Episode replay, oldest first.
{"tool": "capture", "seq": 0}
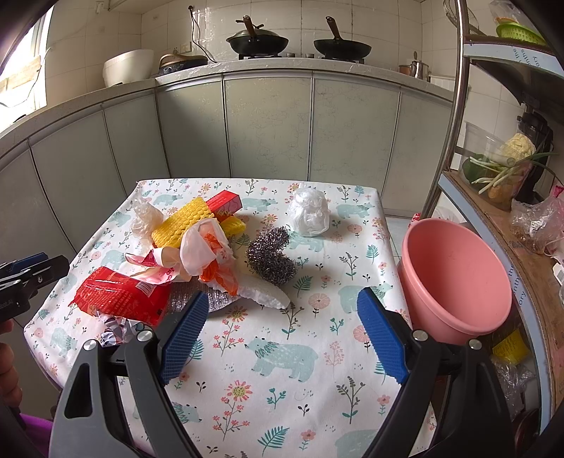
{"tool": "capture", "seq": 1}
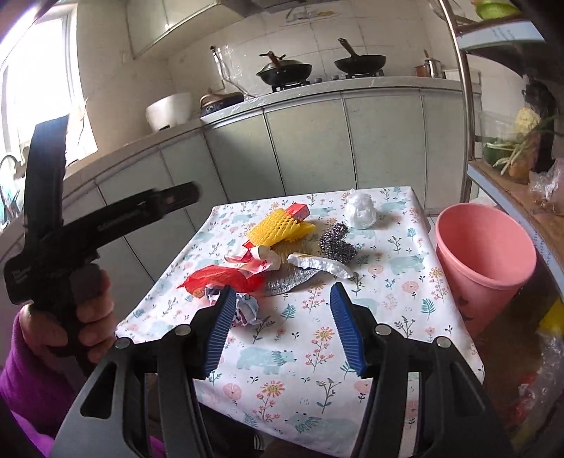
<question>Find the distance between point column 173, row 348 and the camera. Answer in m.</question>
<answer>0.063 m</answer>
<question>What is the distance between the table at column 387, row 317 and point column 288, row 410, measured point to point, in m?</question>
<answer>0.151 m</answer>
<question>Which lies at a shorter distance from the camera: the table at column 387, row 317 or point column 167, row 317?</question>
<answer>the table at column 387, row 317</answer>
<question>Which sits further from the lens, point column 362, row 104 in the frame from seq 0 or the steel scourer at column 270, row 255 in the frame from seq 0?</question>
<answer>point column 362, row 104 in the frame from seq 0</answer>
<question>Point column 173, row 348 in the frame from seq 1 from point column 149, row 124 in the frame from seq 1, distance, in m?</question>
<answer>1.596 m</answer>
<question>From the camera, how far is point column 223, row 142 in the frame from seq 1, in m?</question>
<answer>1.102 m</answer>
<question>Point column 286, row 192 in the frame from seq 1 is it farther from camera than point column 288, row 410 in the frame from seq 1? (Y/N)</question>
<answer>Y</answer>
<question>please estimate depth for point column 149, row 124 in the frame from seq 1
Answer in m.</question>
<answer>1.144 m</answer>
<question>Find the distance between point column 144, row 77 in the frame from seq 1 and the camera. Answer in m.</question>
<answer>1.101 m</answer>
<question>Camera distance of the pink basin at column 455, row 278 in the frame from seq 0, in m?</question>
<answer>0.328 m</answer>
